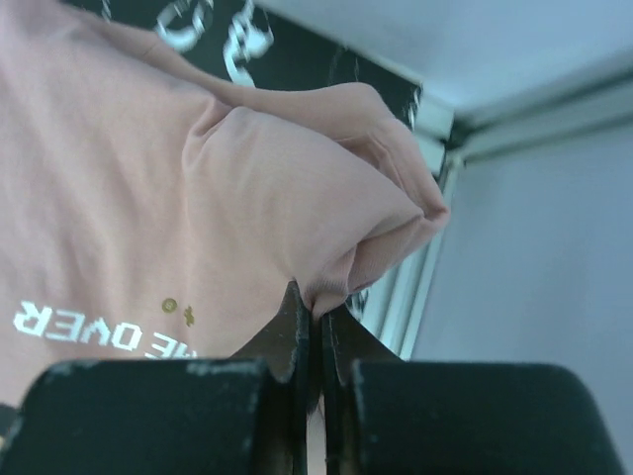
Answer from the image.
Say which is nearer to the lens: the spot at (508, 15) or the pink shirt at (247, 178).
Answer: the pink shirt at (247, 178)
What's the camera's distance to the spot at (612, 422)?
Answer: 15.7 centimeters
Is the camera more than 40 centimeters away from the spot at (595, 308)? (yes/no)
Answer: no
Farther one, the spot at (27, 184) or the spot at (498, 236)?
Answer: the spot at (498, 236)
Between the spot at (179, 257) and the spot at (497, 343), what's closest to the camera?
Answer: the spot at (179, 257)
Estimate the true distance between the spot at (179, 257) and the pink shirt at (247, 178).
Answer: 4.8 centimeters
